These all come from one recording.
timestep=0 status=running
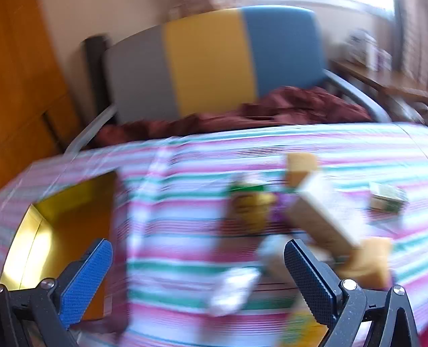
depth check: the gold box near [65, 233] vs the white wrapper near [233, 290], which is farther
I think the gold box.

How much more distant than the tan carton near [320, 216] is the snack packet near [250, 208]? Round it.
It's 5 centimeters deeper.

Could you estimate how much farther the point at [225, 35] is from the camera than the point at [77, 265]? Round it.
Estimated 71 centimeters.

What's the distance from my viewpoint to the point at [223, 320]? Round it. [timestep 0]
I'd say 18 centimeters.

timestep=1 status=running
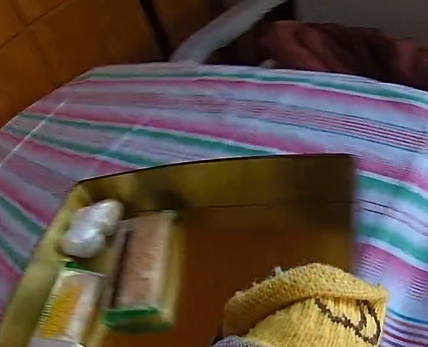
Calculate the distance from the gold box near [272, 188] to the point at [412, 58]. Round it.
I get 30 centimeters.

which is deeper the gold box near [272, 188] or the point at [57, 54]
The farther one is the point at [57, 54].

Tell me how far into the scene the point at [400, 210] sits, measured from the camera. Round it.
It's roughly 25 centimeters from the lens.

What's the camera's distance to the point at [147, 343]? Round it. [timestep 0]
About 16 centimeters from the camera.

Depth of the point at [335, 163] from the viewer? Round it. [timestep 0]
Approximately 34 centimeters.

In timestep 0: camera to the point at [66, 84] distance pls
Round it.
It's 113 centimeters away.

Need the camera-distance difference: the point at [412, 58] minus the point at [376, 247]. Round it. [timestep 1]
The point at [412, 58] is 19 centimeters farther back.

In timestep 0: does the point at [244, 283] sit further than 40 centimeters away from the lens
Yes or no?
no

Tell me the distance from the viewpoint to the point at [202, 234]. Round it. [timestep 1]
Maybe 31 centimeters.

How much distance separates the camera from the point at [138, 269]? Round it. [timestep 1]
About 28 centimeters.

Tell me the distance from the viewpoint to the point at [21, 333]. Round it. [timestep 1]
28 centimeters, roughly.

